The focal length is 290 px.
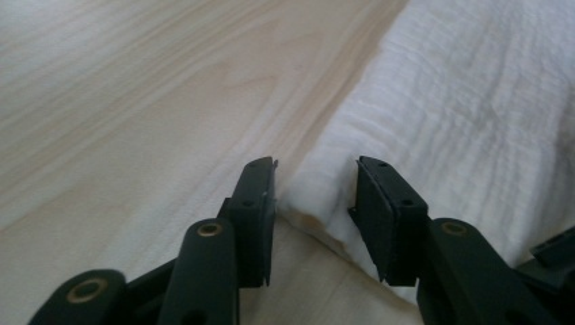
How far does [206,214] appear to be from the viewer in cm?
10.4

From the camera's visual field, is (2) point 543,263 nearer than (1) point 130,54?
Yes

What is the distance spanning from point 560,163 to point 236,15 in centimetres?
18.1

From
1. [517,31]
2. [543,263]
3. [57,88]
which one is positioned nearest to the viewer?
[543,263]

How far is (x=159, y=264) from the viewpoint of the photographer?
0.094m

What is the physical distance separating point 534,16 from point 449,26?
0.277 feet

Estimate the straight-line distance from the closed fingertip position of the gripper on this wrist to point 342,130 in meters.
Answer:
0.023

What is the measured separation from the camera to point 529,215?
130 millimetres

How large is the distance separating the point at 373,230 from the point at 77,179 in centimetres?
9.8

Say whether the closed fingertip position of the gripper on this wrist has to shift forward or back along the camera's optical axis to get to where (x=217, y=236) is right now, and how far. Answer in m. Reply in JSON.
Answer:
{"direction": "back", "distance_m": 0.047}

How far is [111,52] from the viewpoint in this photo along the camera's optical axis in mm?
123

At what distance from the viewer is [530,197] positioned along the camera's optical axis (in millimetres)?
134

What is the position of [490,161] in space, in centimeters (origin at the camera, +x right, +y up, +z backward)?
(9.7, 0.0, -13.9)

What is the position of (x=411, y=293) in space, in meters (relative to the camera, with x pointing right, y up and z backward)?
(0.044, -0.046, -0.103)

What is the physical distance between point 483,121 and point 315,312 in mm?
127

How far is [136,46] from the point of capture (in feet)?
0.417

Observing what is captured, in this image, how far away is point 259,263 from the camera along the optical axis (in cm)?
7.0

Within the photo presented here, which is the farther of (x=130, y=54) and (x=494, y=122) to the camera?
(x=494, y=122)

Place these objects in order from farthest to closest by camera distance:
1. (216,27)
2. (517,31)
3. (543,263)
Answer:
(517,31) → (216,27) → (543,263)

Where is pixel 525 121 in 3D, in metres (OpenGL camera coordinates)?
(0.129, 0.022, -0.157)

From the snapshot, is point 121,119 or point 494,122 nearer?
point 121,119

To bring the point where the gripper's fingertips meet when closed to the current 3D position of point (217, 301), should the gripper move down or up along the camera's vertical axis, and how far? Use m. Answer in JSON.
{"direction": "down", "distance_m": 0.017}

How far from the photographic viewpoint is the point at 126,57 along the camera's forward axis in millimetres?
124

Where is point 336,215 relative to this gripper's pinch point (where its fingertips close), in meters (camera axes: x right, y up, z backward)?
(0.006, -0.011, 0.017)

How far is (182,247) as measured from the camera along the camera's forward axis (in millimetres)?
62

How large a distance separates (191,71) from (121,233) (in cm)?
7.2

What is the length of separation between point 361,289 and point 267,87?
0.299 feet
